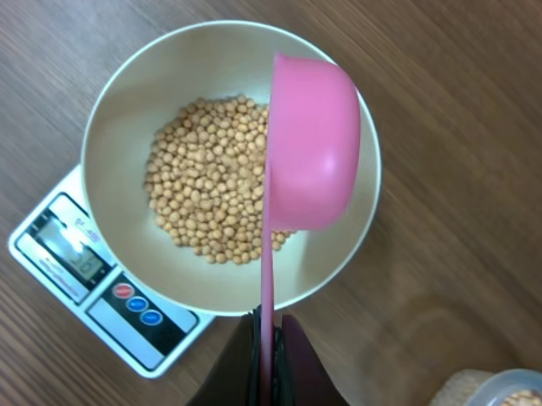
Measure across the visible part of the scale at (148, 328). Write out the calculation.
Actual size ≈ 15.1 cm
Edges: (40, 204), (184, 349)
Size in the image = sqrt((184 - 40)^2 + (349 - 204)^2) = 204 px
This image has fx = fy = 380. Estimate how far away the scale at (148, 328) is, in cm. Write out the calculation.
Distance = focal length * actual size / size in the image = 380 * 15.1 / 204 = 28.1 cm
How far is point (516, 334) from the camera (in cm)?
32.6
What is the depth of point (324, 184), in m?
0.127
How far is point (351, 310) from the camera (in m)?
0.314
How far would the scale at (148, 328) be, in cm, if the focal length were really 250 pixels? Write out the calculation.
Distance = focal length * actual size / size in the image = 250 * 15.1 / 204 = 18.5 cm
